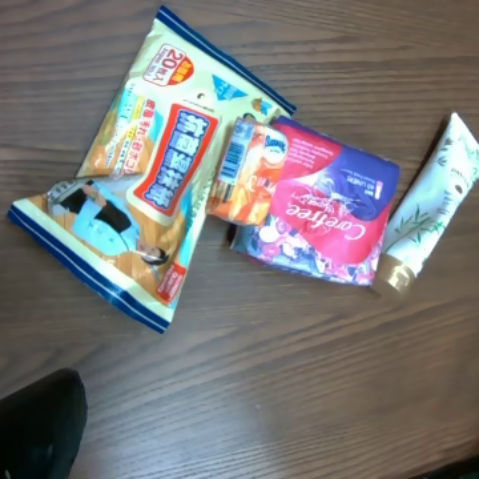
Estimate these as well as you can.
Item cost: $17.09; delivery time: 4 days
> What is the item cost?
$17.09
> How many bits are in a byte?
Eight bits
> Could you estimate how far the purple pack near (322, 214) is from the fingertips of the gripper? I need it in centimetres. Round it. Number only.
28
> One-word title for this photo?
Toiletries
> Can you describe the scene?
Several packaged items lie in a row on a dark brown wood-grain surface. From left to right there is a large packet with blue edges, a small orange pack, a pink and purple Carefree pack, and a white tube with a leaf pattern and a gold cap. Dark parts, probably of the gripper, show at the bottom corners.
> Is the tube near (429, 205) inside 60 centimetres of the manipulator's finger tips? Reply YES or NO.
YES
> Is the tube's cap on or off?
On
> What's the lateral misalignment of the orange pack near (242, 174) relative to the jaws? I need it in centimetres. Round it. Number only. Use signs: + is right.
-4
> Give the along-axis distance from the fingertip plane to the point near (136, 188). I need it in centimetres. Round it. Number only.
25
